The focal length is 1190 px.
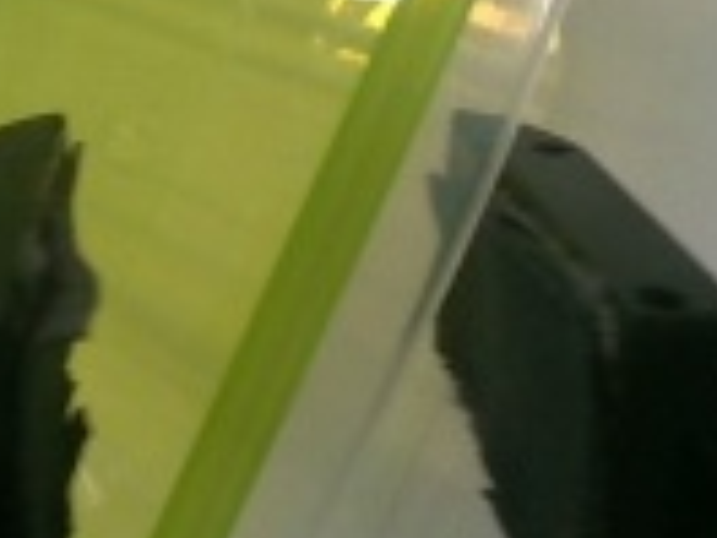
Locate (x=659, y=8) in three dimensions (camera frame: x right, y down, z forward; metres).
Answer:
(0.035, -0.031, 0.144)

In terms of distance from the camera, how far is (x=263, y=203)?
0.523 feet

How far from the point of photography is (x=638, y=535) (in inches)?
3.03

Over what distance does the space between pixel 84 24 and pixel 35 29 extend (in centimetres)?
1.1

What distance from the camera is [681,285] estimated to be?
0.251 ft

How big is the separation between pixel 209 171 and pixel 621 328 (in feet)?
0.33

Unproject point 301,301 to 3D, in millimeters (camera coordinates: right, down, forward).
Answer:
(-4, 2, 83)

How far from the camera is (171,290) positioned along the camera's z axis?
6.53 inches

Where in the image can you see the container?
(100, 8)

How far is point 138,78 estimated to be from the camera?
6.71 inches

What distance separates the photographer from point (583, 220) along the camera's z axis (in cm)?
8.3

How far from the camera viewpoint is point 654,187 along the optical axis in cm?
14.0

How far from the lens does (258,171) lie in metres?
0.16
